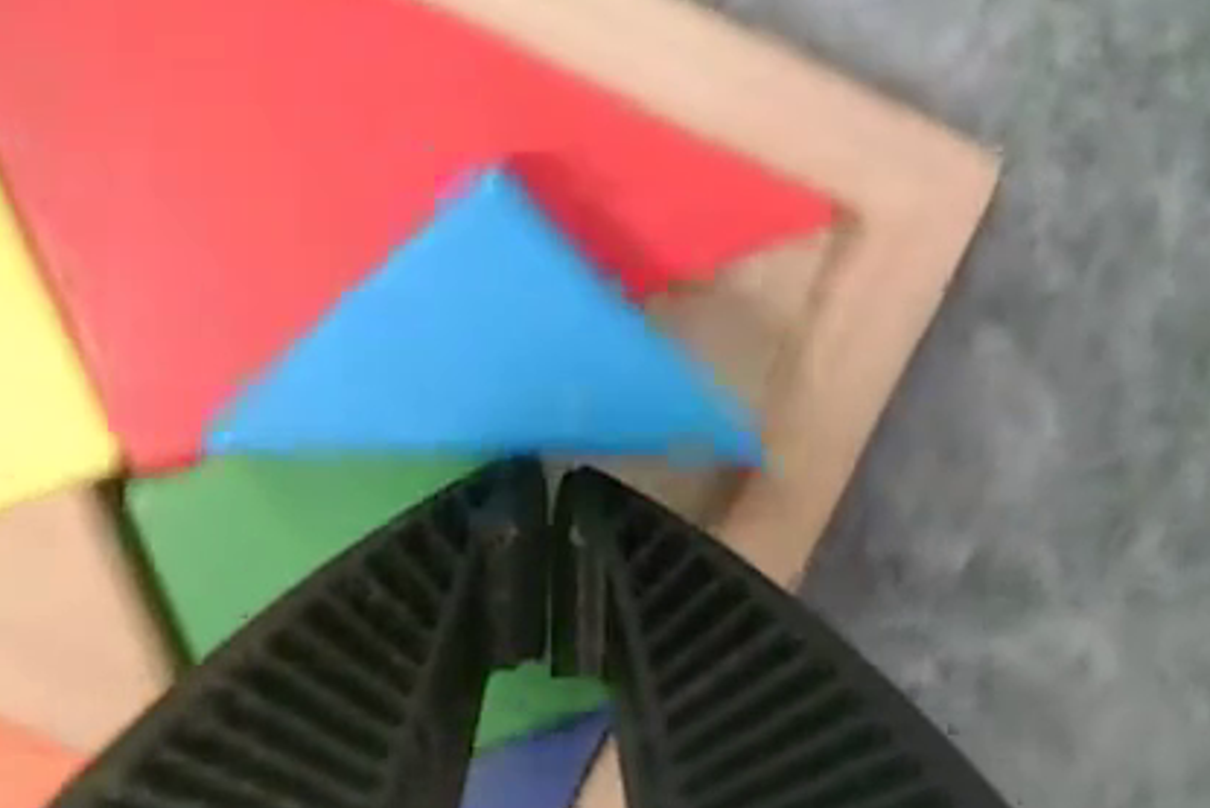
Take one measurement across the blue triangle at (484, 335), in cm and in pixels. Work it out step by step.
Real size ≈ 2.6 cm
Edge pixels: (482, 456), (488, 173)
Size in pixels = √((488 - 482)² + (456 - 173)²) = 283 px
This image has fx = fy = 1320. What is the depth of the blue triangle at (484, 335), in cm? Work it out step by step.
Distance = focal length × real size / size in pixels = 1320 × 2.6 / 283 = 12.1 cm
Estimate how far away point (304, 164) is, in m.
0.12
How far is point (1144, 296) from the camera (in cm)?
13.4
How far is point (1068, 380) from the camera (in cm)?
13.5
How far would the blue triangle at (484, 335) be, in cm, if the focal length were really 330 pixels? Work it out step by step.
Distance = focal length × real size / size in pixels = 330 × 2.6 / 283 = 3.0 cm
